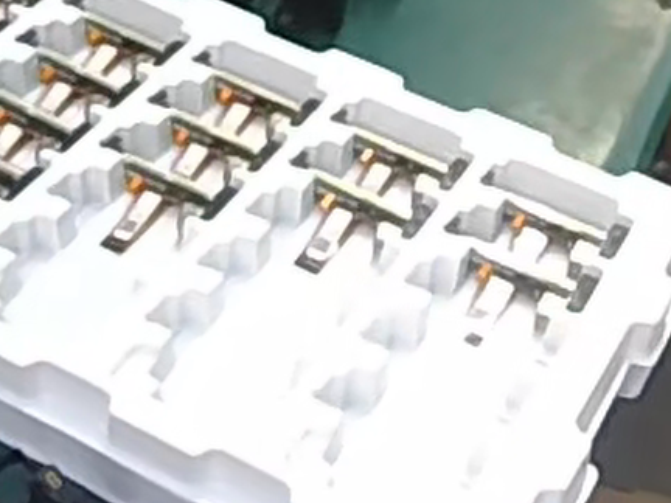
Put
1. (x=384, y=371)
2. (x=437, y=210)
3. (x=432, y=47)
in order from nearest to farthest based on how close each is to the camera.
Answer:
1. (x=384, y=371)
2. (x=437, y=210)
3. (x=432, y=47)

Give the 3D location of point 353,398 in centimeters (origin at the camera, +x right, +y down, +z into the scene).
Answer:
(0.7, 5.8, 48.8)

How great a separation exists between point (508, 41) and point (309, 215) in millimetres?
211

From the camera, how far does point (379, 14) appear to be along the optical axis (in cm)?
69.8

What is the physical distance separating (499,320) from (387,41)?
0.720 ft

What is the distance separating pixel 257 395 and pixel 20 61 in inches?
8.83

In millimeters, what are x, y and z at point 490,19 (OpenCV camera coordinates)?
(86, -128, 714)

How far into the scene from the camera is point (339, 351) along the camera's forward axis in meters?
0.49

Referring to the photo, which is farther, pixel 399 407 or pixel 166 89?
pixel 166 89

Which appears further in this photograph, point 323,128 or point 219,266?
point 323,128

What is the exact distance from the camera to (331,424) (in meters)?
0.46

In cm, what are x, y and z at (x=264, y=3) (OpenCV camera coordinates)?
(-4.0, -13.6, 70.0)

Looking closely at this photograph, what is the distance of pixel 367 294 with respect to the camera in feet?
1.69

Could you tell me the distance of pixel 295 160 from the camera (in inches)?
22.23

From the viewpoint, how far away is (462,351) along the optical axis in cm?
51.4

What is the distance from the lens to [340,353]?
0.49 metres

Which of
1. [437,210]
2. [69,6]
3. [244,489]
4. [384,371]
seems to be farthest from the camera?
[69,6]

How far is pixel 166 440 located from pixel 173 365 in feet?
0.17

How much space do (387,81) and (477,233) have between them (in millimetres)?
97

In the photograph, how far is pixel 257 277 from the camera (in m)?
0.54

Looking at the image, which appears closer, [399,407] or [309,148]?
[399,407]

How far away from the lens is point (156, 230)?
54.6 centimetres

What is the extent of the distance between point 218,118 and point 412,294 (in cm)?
14.8
